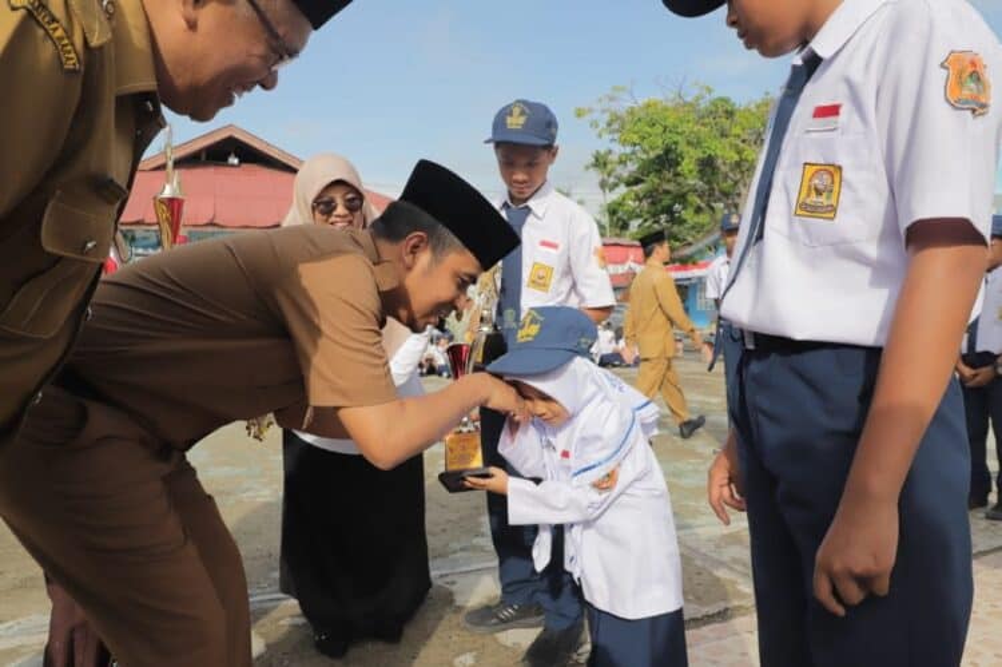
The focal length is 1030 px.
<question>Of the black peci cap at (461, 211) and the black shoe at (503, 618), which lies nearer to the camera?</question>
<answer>the black peci cap</answer>
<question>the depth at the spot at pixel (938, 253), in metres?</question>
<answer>1.432 metres</answer>
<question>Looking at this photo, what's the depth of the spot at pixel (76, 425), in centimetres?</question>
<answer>182.6 centimetres</answer>
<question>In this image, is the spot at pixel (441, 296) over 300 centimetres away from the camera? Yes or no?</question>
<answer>no</answer>
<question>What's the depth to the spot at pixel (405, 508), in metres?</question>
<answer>2.815 metres</answer>
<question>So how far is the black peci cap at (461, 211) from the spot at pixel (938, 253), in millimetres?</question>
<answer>986 millimetres</answer>
